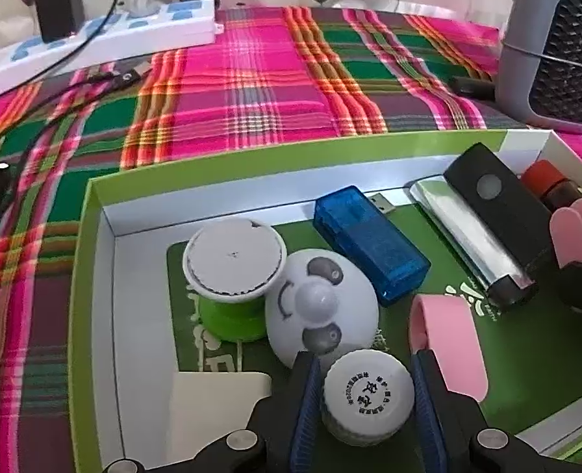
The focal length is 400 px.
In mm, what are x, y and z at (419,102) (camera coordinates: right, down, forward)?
(85, -93, 253)

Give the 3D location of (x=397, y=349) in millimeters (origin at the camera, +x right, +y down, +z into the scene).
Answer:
(38, 42, 139)

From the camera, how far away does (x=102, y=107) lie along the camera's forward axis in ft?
0.825

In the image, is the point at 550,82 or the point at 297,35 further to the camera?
the point at 297,35

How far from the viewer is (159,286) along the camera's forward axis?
156 mm

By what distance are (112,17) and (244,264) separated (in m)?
0.345

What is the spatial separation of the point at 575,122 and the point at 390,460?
0.901 feet

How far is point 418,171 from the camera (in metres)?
0.189

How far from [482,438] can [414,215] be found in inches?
5.04

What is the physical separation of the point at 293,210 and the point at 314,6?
1.125ft

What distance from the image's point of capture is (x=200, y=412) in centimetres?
10.5

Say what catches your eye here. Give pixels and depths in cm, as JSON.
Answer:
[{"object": "printed lid", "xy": [369, 394], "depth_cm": 10.5}, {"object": "blue USB stick", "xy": [369, 244], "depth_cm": 15.2}, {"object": "white power strip", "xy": [103, 46], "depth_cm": 29.9}, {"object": "silver bar", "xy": [467, 234], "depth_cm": 16.5}, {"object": "plaid cloth", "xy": [259, 78], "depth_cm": 27.7}, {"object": "shallow green-rimmed box", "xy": [100, 234], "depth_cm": 15.2}]

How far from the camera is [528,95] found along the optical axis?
0.228 meters

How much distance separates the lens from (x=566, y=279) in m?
0.132

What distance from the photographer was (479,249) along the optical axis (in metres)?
0.160

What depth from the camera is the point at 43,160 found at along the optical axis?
0.711 ft

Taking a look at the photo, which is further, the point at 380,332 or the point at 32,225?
the point at 32,225

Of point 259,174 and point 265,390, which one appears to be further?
point 259,174
